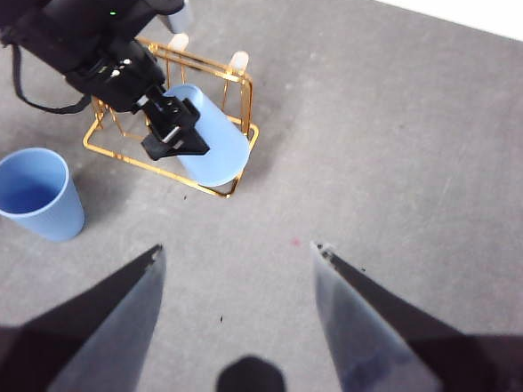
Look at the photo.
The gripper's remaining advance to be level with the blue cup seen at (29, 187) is 32.3 cm.
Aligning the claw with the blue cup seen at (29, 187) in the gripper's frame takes 25.3 cm left and 11.0 cm down.
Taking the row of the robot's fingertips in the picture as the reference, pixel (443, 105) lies above it.
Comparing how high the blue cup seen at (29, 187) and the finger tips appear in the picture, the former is higher.
